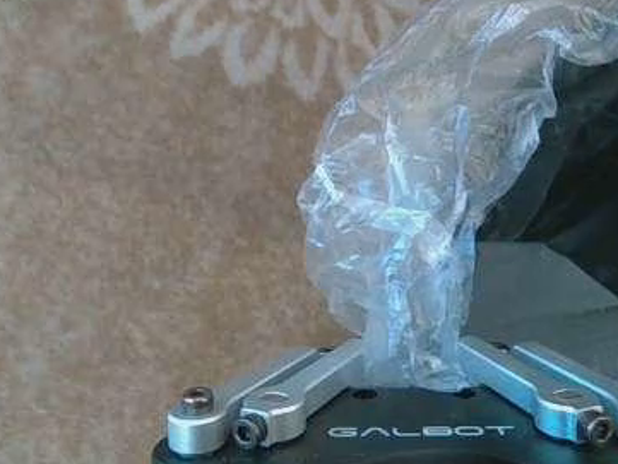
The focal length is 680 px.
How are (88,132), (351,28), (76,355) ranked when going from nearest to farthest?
1. (76,355)
2. (88,132)
3. (351,28)

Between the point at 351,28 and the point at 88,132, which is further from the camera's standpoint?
the point at 351,28

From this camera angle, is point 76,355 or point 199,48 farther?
point 199,48

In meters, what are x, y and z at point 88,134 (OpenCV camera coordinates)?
(-0.153, -0.069, 0.481)

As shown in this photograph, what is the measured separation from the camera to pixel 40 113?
1.578 ft

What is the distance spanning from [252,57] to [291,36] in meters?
0.036

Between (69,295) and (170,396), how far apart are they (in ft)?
0.303

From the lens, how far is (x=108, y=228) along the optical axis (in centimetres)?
46.6

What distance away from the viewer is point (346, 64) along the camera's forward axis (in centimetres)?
51.6

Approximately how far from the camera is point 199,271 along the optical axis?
46.5 centimetres

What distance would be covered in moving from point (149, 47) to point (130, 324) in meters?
0.203

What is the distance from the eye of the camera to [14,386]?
0.436 metres

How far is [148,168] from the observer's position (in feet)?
1.571

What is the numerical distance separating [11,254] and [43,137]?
83 millimetres

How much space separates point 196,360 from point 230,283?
0.054 meters

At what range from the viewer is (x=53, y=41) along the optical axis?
495 mm

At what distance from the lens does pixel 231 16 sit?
51.6 cm

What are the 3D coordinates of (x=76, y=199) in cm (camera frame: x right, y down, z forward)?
(-15.6, -2.3, 46.8)

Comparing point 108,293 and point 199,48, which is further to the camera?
point 199,48

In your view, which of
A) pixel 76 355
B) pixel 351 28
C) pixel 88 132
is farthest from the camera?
pixel 351 28

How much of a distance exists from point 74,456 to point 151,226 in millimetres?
148

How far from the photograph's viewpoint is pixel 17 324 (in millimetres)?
445

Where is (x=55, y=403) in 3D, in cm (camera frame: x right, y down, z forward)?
(-15.4, 10.4, 43.6)
